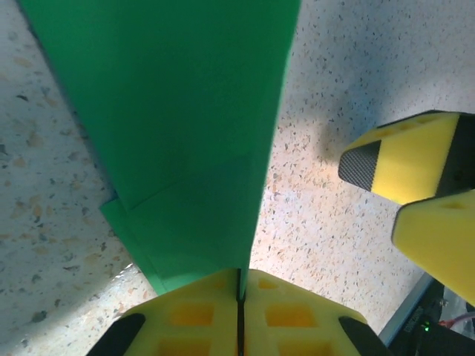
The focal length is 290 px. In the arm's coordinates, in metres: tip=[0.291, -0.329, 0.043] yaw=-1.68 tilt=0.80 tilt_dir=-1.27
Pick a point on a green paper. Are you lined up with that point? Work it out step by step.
Green paper: pixel (172, 83)
Where the gripper would land if it went straight down: (199, 259)
Error right in the image ≈ -0.008 m
Error up in the image ≈ 0.064 m
Image right, in the arm's axes = (cos(yaw), sin(yaw)) = (cos(-1.68), sin(-1.68)) = (-0.109, -0.994)
Image up, in the arm's axes = (-sin(yaw), cos(yaw)) = (0.994, -0.109)
Move = error right × image right + error up × image up = -0.008 × (-0.109, -0.994) + 0.064 × (0.994, -0.109) = (0.064, 0.001) m
Goal = tip + move = (0.291, -0.329) + (0.064, 0.001) = (0.355, -0.328) m
Distance to move = √(0.064² + 0.001²) = 0.064 m
Lined up (within 0.02 m)? 0.064 ≥ 0.02, so no
